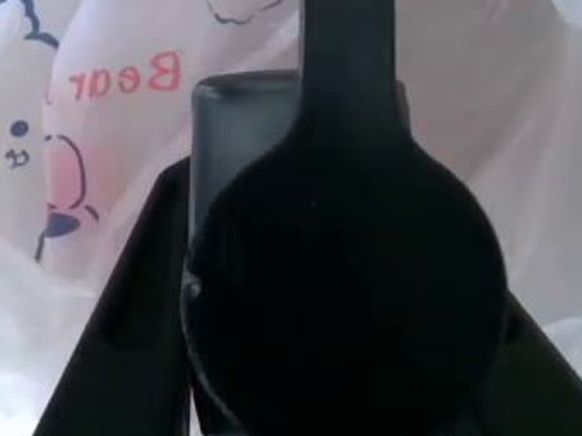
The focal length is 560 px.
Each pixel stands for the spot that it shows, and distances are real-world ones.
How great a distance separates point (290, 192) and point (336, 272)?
0.011 metres

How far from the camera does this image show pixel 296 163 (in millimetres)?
67

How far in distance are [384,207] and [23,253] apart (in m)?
0.161

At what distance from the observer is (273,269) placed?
0.210ft

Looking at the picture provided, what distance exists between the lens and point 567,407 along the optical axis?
7.8 cm

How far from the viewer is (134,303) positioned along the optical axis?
8.8cm

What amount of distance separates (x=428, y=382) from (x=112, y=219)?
0.575 feet

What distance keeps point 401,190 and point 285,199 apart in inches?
0.53

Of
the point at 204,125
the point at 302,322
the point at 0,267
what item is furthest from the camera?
the point at 0,267

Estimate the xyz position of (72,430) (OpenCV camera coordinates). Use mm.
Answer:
(-27, 27, 68)

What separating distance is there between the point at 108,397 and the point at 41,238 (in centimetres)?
14.0

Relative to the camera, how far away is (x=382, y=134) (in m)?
0.068

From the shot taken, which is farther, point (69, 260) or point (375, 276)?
point (69, 260)

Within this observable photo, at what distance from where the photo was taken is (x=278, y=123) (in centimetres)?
9.2

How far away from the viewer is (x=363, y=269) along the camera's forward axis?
0.064 metres

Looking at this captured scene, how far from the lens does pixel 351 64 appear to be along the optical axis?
7.0 cm

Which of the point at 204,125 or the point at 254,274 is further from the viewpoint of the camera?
the point at 204,125

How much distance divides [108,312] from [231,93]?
0.135 ft

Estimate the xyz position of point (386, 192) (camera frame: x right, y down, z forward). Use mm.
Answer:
(11, -3, 66)

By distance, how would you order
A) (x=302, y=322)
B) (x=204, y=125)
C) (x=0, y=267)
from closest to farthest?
1. (x=302, y=322)
2. (x=204, y=125)
3. (x=0, y=267)

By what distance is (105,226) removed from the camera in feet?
0.704

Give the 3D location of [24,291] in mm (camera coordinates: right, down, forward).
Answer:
(-92, 25, 185)

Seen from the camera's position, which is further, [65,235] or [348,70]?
[65,235]
